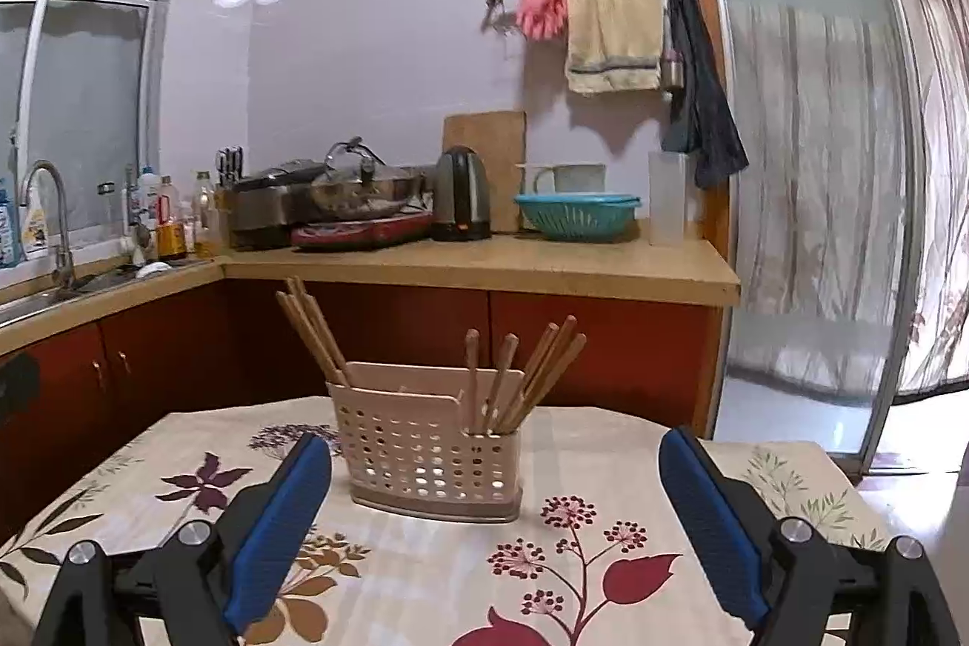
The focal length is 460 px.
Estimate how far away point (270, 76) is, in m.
1.50
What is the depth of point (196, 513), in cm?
40.4
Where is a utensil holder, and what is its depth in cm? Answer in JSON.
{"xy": [413, 459], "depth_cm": 41.9}
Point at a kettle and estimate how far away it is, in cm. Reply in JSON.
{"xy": [461, 185], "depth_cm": 103.6}
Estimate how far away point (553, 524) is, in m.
0.42
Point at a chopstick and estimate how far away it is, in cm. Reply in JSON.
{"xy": [573, 349], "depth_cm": 33.9}
